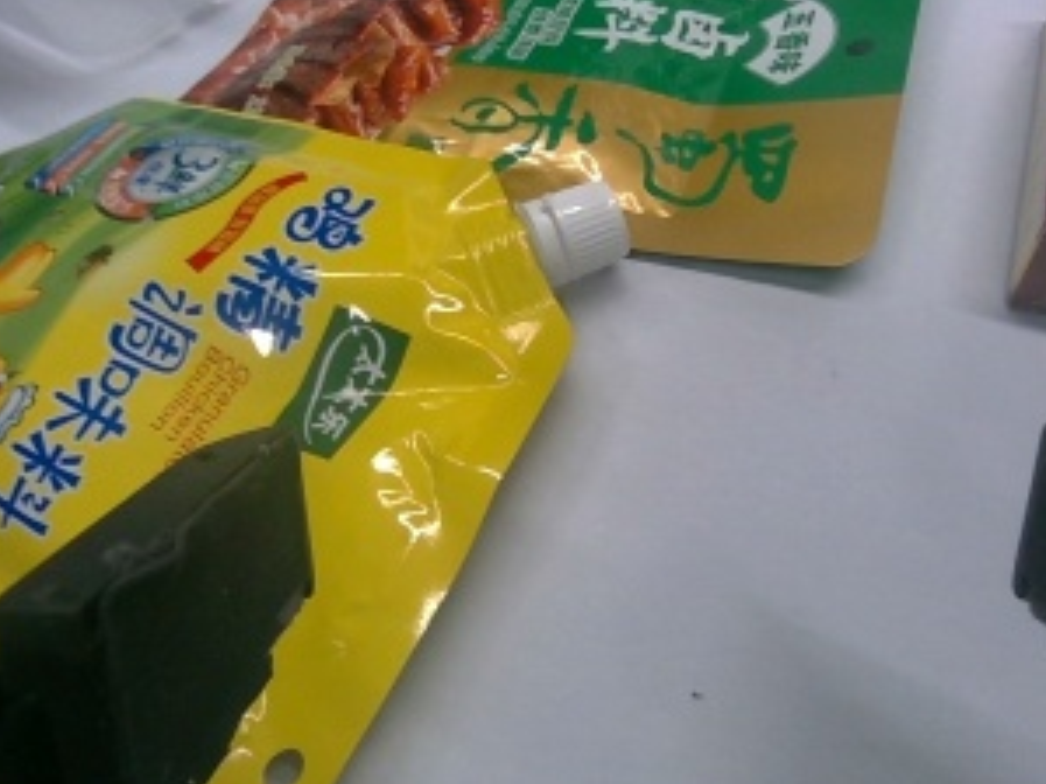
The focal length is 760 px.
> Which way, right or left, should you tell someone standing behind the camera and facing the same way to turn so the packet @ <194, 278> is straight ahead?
Left.
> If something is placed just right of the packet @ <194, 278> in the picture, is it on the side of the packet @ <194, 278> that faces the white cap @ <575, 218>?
Yes.
